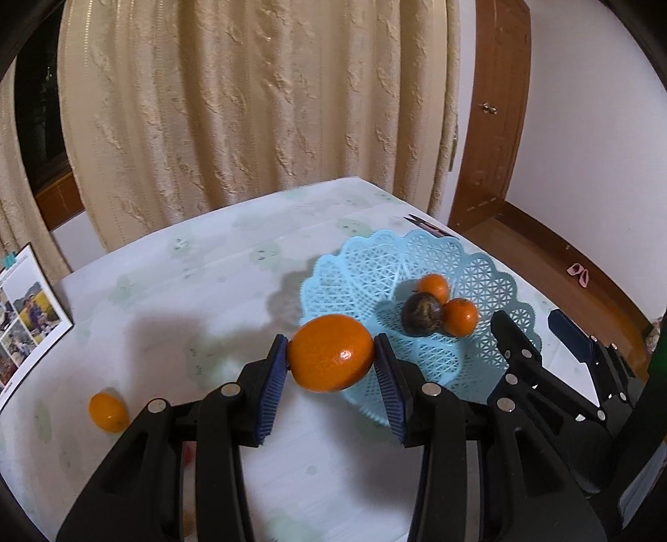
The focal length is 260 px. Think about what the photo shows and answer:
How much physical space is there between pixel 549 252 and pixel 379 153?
6.544 ft

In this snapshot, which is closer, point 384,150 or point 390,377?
point 390,377

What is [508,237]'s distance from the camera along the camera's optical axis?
1763mm

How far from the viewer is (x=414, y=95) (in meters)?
0.66

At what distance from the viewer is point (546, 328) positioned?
229 millimetres

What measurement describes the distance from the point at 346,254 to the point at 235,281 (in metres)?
0.14

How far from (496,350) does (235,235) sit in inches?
14.50

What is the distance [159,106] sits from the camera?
0.33 metres

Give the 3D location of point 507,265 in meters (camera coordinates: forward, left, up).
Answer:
(1.499, -1.250, 0.069)

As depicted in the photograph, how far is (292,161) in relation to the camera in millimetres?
589

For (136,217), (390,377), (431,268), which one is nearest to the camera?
(390,377)

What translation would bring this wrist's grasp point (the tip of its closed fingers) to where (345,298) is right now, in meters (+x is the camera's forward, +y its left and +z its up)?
(0.119, -0.015, 0.012)

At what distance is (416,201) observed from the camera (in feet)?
3.00

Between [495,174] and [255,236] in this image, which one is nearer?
[255,236]

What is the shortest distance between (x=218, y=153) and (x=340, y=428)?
1.790ft

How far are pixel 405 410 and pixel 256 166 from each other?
68.6 centimetres

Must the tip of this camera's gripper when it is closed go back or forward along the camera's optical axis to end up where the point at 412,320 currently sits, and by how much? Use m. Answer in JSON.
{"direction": "forward", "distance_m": 0.087}

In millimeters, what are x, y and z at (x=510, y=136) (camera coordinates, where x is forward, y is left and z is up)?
(1390, -1374, 1066)

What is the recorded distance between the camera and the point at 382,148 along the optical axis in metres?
0.74

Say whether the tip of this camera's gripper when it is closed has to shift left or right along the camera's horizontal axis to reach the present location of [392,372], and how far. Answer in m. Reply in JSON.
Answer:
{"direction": "right", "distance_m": 0.023}

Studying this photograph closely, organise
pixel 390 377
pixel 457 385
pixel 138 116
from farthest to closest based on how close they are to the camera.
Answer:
pixel 138 116
pixel 457 385
pixel 390 377

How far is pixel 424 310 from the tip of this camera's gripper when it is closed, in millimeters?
116

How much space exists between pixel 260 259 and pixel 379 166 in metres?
0.63

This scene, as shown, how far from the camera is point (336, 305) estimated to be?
24.0 cm

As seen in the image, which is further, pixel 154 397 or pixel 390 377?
pixel 154 397

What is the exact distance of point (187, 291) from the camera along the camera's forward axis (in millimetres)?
281

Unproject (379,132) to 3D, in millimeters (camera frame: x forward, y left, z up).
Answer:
(710, -155, 449)
